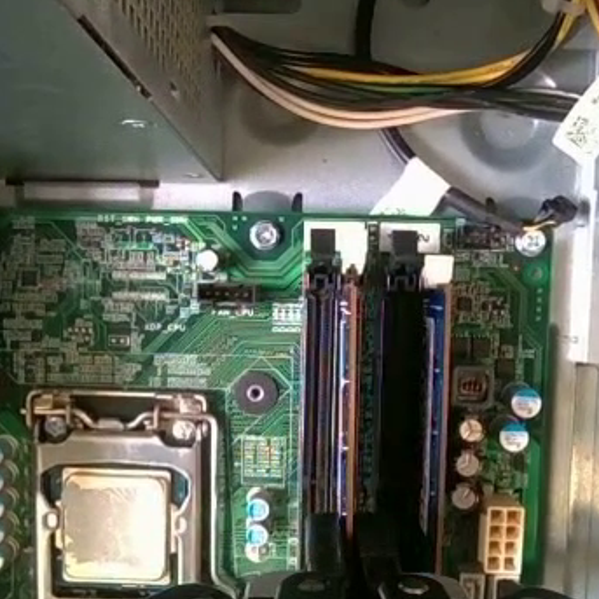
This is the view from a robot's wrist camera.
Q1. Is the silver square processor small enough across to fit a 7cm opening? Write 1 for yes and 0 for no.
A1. 1

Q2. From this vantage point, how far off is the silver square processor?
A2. 19.0cm.

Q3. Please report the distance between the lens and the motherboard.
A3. 19.3cm.

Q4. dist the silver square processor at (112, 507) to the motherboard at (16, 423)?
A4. 3.6cm.

